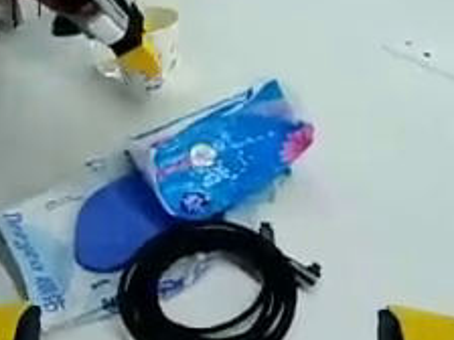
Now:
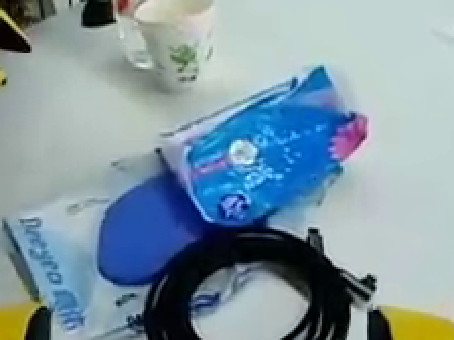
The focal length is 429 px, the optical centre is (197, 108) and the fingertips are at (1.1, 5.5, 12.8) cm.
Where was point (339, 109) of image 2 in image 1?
[288, 117]
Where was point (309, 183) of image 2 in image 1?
[261, 182]
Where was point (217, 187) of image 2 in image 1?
[180, 185]
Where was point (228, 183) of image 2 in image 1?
[189, 182]
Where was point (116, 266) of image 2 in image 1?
[91, 255]
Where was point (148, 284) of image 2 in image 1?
[120, 270]
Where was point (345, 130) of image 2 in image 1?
[294, 136]
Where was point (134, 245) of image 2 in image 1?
[107, 237]
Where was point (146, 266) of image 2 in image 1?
[118, 254]
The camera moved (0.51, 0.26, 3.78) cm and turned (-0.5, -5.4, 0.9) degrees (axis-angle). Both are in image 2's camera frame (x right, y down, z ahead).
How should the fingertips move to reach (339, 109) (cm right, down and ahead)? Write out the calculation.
Same point in image 1: (288, 117)
Lens distortion: small
Corrected for the turn = (288, 117) rotated by (0.5, 5.4, -0.9) degrees = (331, 112)
Shift in x = 331 - 339 = -8 px, too small to triangulate
Estimated depth ~ 29.7 cm
Right of the camera ~ 10.2 cm
Down from the camera ~ 0.0 cm
Offset = (right, down, depth) - fingertips = (10.2, 0.0, 29.7) - (1.1, 5.5, 12.8) = (9.1, -5.5, 16.9) cm
Between the fingers? no
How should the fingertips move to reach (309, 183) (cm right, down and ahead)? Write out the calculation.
Same point in image 1: (261, 182)
Lens distortion: small
Corrected for the turn = (261, 182) rotated by (0.5, 5.4, -0.9) degrees = (304, 178)
Shift in x = 304 - 309 = -5 px, too small to triangulate
Estimated depth ~ 26.9 cm
Right of the camera ~ 7.2 cm
Down from the camera ~ 4.8 cm
Offset = (right, down, depth) - fingertips = (7.2, 4.8, 26.9) - (1.1, 5.5, 12.8) = (6.1, -0.7, 14.1) cm
Between the fingers? no
